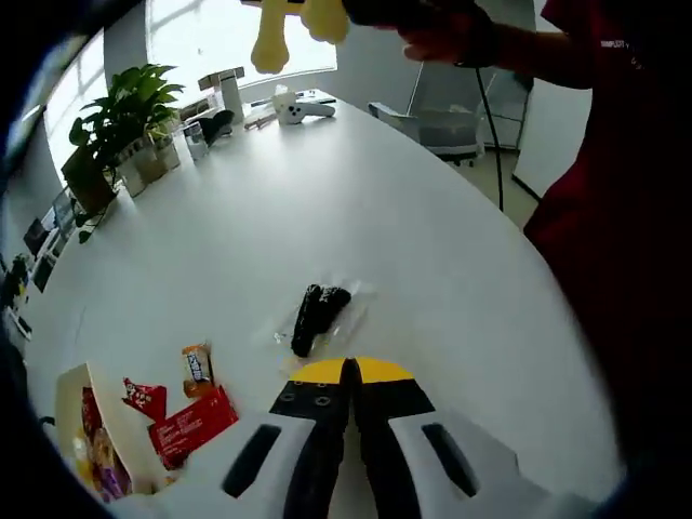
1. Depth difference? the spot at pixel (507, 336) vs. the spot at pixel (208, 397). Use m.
0.028
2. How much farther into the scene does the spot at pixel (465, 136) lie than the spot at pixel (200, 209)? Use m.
0.695
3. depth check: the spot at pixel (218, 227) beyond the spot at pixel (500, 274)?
Yes.
